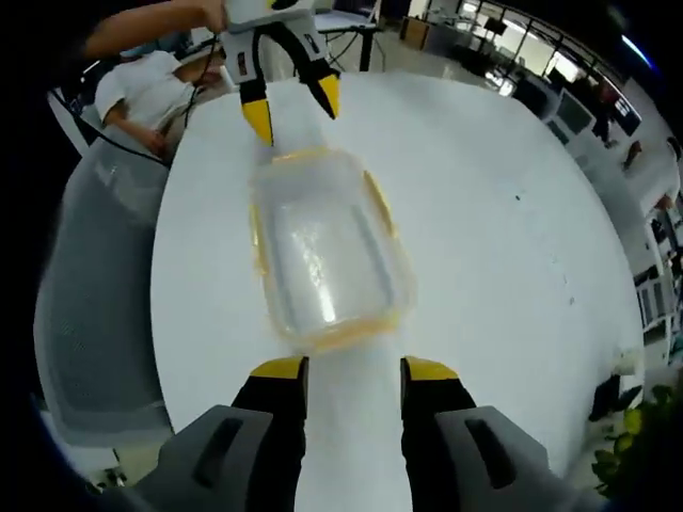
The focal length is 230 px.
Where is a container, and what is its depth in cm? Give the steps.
Location: (331, 256)
Endpoints: (257, 265), (395, 230)
Apparent size = sqrt((395 - 257)^2 + (265 - 230)^2) = 142 px
Real size ≈ 16.0 cm
Distance from the camera = focal length * real size / apparent size = 230 * 16.0 / 142 = 25.9 cm
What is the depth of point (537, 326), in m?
0.219
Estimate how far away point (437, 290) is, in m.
0.233
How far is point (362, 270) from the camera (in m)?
0.237
